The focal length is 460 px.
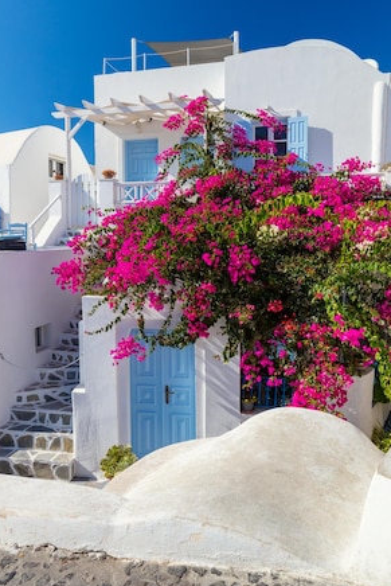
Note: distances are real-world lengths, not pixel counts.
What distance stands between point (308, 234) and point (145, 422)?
12.4 feet

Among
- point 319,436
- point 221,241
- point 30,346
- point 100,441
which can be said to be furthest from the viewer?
point 30,346

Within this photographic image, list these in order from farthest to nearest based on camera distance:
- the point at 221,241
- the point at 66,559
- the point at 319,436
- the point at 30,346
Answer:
1. the point at 30,346
2. the point at 221,241
3. the point at 319,436
4. the point at 66,559

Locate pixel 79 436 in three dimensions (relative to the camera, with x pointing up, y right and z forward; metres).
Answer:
(-2.28, -1.86, 7.51)

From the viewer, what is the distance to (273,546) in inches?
83.4

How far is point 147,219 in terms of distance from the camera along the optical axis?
702cm

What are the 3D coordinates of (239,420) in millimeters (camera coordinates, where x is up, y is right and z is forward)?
(-1872, 655, 6965)

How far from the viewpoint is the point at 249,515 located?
2.24m

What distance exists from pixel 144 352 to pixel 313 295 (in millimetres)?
2535

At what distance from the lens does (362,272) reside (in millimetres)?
5881

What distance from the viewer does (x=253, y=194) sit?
807 cm

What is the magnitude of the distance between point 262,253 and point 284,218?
2.06 ft

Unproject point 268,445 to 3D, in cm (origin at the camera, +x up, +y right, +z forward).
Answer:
(-95, 45, 296)

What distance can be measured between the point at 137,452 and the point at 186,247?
3.36 m

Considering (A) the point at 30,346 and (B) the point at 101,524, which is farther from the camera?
(A) the point at 30,346

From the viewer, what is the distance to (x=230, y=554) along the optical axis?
7.08ft

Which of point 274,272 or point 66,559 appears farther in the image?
point 274,272

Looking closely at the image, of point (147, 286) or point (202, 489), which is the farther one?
point (147, 286)

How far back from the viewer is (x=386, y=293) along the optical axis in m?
5.82

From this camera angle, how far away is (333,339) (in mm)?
6104

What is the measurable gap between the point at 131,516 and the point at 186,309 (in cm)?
424

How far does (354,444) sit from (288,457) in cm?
59

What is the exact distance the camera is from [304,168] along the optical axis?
11.7 meters
